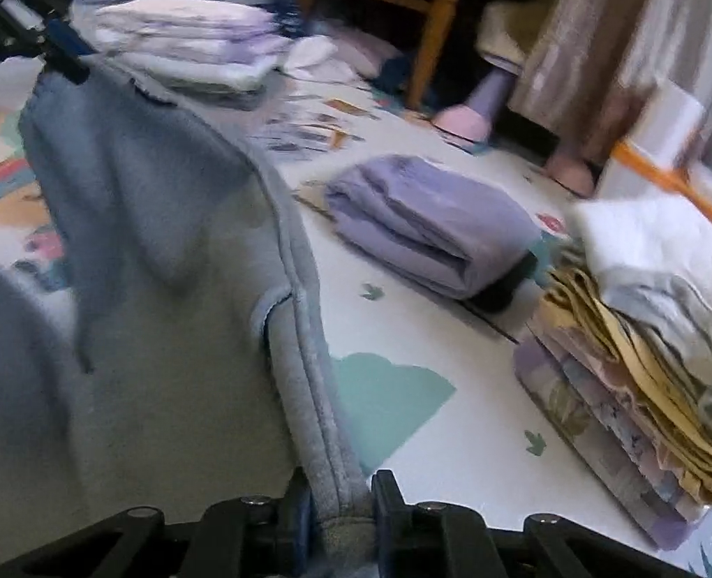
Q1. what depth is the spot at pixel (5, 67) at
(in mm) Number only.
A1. 748

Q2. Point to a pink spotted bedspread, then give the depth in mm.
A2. Not in frame

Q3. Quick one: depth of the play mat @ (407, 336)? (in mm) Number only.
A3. 429

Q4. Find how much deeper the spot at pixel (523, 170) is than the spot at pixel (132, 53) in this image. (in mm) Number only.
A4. 333

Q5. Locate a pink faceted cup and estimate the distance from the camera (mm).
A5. Not in the image

